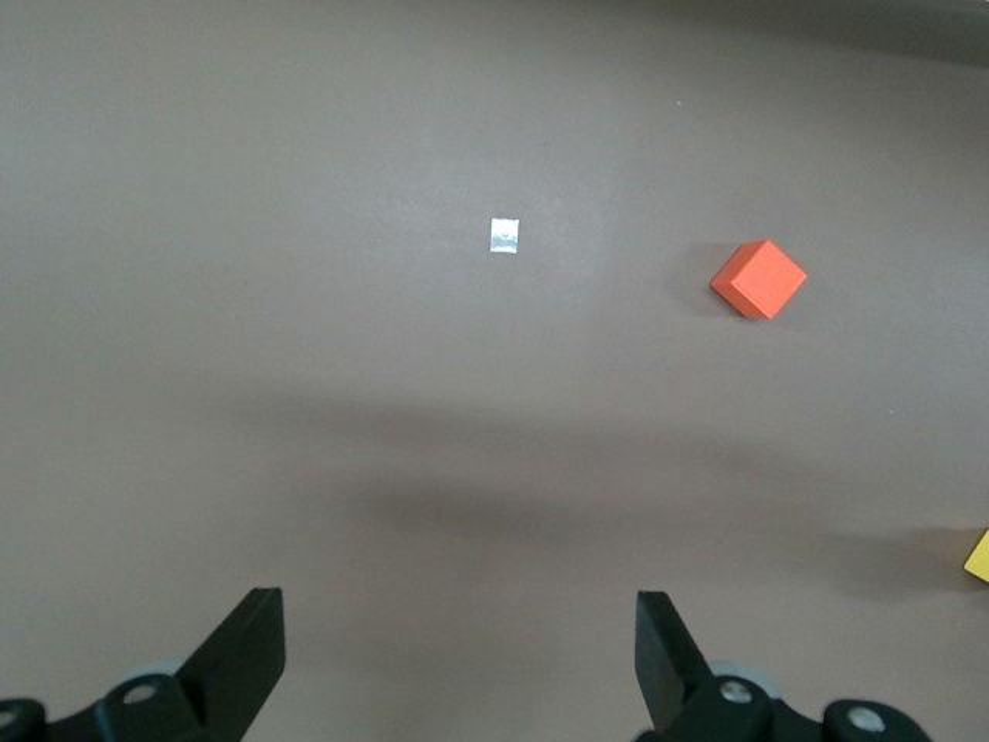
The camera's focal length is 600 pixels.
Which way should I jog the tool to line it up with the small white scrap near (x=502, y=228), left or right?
Right
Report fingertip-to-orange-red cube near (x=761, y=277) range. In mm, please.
441 mm
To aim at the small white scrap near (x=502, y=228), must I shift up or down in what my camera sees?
Up
